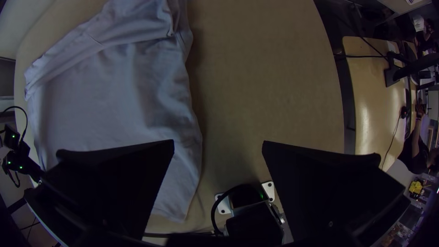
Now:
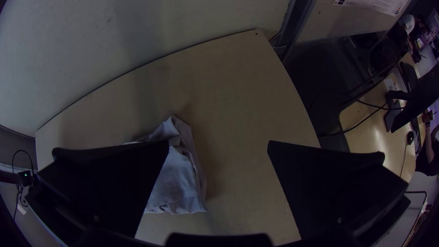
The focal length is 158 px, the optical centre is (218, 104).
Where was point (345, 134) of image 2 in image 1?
[348, 59]
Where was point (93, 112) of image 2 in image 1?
out of view
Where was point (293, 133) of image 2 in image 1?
[299, 10]
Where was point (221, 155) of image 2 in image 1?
[215, 7]
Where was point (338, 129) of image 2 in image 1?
[340, 52]
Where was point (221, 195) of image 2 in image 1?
[208, 52]
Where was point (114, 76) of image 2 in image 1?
out of view
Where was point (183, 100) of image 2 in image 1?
out of view
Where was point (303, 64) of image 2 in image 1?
hidden
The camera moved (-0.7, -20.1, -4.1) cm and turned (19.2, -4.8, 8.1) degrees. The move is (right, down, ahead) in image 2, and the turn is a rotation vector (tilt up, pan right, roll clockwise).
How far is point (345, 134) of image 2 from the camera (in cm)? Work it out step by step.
Same point in image 1: (348, 59)
Lens distortion: too large to triangulate
Depth ≈ 43.6 cm
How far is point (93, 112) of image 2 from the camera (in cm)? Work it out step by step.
Same point in image 1: out of view, so can't triangulate
Depth ≈ 38.4 cm
